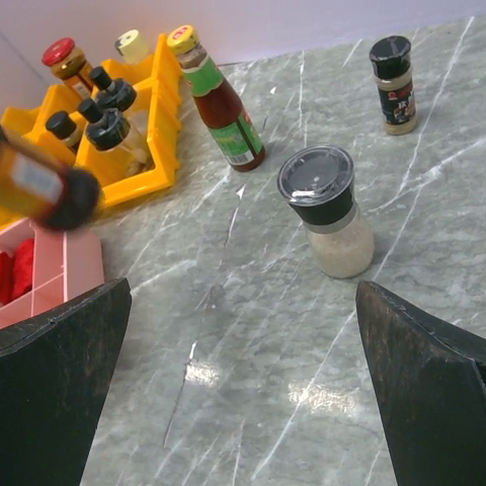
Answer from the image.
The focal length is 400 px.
Determine whether the black-capped spice jar at (390, 56) is within 20 centimeters of the end-effector fingertips.

Nope

what's the forward distance to the yellow-capped sauce bottle at (223, 113) from the fingertips along the gripper's axis
[centimetres]

33.0 centimeters ahead.

Relative to my gripper, is the yellow-capped sauce bottle at (223, 113) on the left or the right?

Left, I think.

